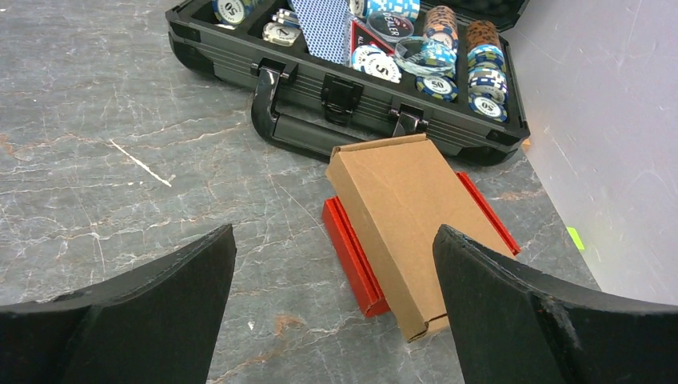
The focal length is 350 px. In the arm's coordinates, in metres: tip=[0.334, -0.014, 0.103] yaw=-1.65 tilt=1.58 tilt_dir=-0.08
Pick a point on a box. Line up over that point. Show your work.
Box: at (403, 195)
Going straight down, the gripper lands at: (303, 312)
Gap right in the image ≈ 0.055 m
Gap up in the image ≈ 0.062 m
Image right, in the arm's axes = (cos(yaw), sin(yaw)) = (cos(-1.65), sin(-1.65)) = (-0.079, -0.997)
Image up, in the arm's axes = (-sin(yaw), cos(yaw)) = (0.997, -0.079)
Move = gap right × image right + gap up × image up = 0.055 × (-0.079, -0.997) + 0.062 × (0.997, -0.079) = (0.057, -0.060) m
Target = tip + move = (0.334, -0.014) + (0.057, -0.060) = (0.391, -0.074) m
Distance to move = √(0.057² + (-0.060)²) = 0.083 m
Already lined up (within 0.02 m)? 0.083 ≥ 0.02, so no
